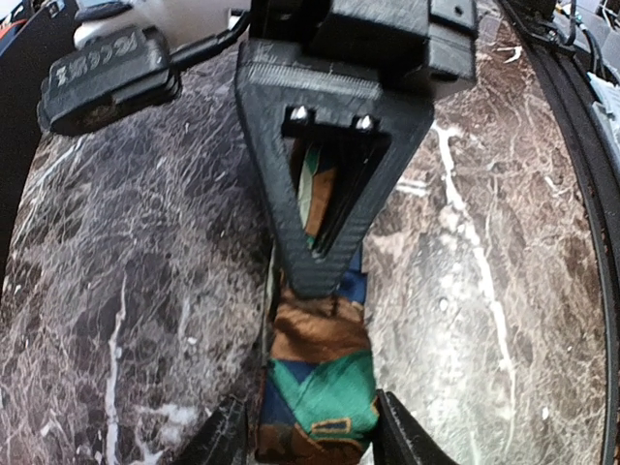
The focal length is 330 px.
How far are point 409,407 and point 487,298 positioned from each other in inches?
2.34

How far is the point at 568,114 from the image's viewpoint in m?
0.20

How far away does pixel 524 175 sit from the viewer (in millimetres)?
164

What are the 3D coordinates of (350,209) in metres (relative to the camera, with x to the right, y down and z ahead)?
(0.017, -0.008, 0.113)

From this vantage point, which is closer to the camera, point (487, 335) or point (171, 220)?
point (487, 335)

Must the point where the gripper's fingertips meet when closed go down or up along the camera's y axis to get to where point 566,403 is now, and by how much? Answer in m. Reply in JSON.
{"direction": "down", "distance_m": 0.022}

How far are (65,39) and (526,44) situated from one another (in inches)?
18.69

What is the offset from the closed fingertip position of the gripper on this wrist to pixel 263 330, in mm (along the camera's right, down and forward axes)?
(-18, -15, 37)

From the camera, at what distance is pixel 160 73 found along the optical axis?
9.2 centimetres

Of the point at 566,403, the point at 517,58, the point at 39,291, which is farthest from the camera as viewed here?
the point at 517,58

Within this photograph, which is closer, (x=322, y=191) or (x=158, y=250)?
(x=322, y=191)

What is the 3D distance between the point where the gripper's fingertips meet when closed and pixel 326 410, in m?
0.02

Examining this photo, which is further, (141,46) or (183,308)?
(183,308)

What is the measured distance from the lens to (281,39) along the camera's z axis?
9.3cm

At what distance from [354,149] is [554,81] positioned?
0.25 metres

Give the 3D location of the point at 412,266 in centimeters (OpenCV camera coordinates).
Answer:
(4.9, 1.5, 14.0)

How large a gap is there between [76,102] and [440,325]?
16.0 centimetres

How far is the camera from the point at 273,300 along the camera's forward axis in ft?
0.44

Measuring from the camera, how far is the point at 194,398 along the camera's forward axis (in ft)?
0.38

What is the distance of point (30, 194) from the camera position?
0.567 feet

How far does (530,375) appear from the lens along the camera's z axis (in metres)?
0.11

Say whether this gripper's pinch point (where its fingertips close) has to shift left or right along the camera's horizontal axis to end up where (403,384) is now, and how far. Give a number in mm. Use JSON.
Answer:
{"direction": "right", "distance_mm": 37}

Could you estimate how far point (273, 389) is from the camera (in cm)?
8.5

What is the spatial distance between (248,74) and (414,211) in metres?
0.10

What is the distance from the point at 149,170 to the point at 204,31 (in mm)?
95

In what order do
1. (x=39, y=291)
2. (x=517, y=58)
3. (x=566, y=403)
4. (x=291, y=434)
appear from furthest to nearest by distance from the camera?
(x=517, y=58) > (x=39, y=291) > (x=566, y=403) > (x=291, y=434)

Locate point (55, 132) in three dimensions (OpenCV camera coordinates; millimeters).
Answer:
(-88, -36, 92)
